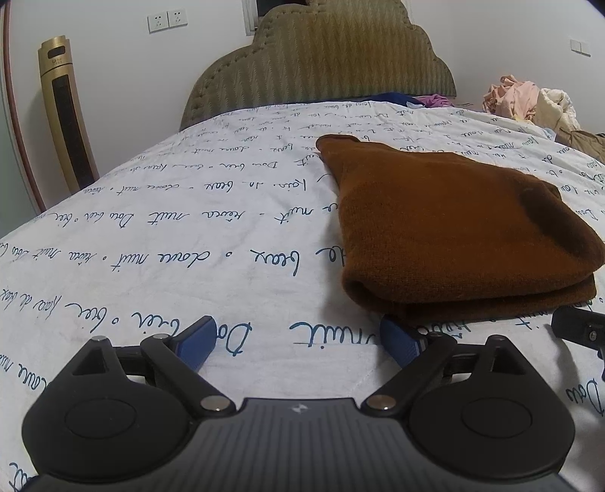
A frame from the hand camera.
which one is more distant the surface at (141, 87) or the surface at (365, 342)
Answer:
the surface at (141, 87)
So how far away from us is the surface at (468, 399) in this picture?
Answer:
approx. 5.2 cm
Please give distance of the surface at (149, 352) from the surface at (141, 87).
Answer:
approx. 126.0 cm
